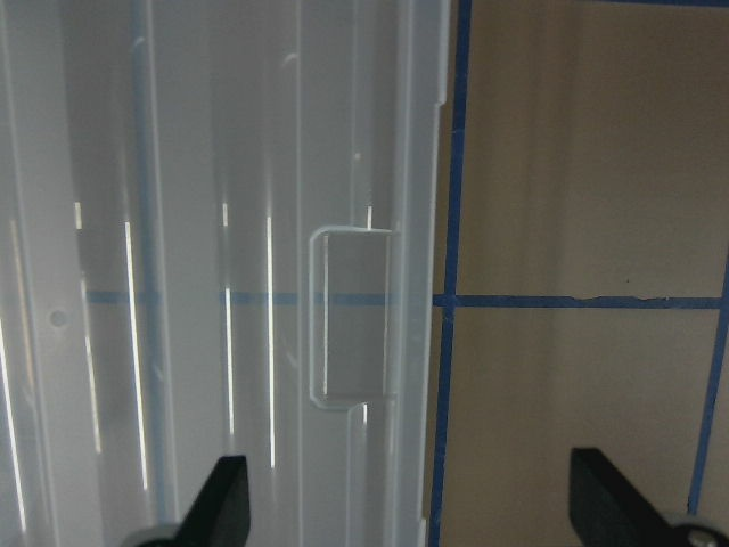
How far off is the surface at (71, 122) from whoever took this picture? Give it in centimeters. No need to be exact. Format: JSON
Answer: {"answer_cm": 40}
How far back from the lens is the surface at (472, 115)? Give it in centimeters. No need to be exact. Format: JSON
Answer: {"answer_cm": 41}
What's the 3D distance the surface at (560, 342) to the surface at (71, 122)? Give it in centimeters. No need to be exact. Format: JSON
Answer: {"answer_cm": 42}
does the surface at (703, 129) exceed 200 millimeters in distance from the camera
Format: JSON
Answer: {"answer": true}
